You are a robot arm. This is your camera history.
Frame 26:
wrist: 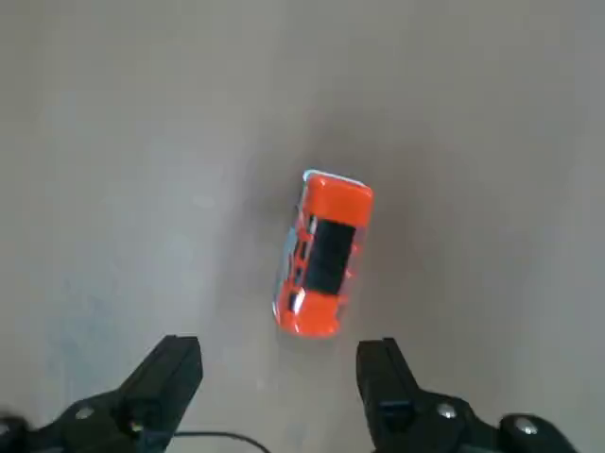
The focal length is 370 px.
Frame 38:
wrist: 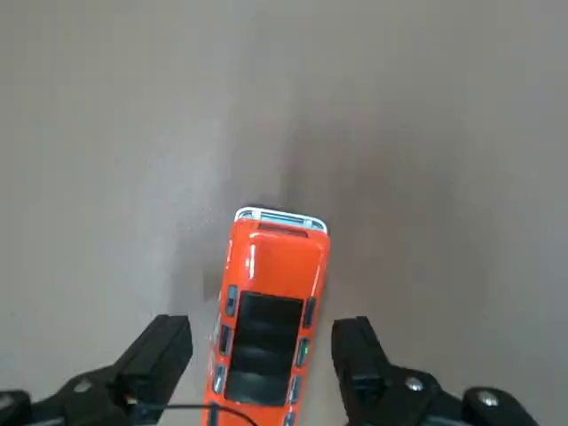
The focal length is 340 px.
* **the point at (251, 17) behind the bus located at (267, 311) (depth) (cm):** 4.1
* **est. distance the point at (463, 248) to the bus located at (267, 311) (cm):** 12.8
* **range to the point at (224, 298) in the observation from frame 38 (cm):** 15.3
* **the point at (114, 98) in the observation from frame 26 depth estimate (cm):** 27.5
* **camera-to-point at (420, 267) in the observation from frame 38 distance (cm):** 20.3
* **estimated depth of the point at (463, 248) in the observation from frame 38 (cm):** 20.4
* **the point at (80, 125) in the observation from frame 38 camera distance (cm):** 19.2
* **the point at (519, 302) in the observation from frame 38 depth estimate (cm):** 20.7
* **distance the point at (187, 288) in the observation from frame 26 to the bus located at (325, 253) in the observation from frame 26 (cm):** 12.2
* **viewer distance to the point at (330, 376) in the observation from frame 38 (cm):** 20.5
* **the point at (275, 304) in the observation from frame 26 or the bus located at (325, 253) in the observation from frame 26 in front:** bus located at (325, 253) in the observation from frame 26
